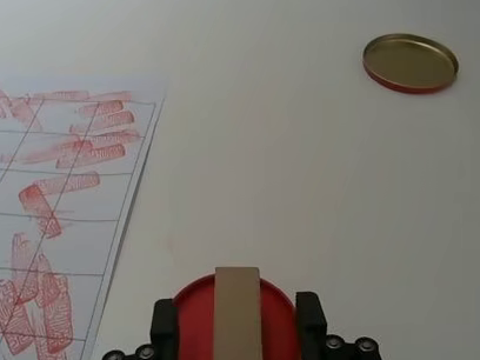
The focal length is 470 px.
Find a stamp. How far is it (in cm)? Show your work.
Pixel: (238, 333)
Edge pixels: (213, 335), (261, 335)
Span in pixels = 261 - 213 = 48 px
Physical span: about 1.7 cm
Distance = focal length * physical span / span in pixels = 470 * 1.7 / 48 = 16.6 cm
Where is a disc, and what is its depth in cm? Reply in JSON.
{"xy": [190, 338], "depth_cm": 18.5}
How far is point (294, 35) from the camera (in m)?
0.36
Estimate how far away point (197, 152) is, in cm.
28.8
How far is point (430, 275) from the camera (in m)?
0.24
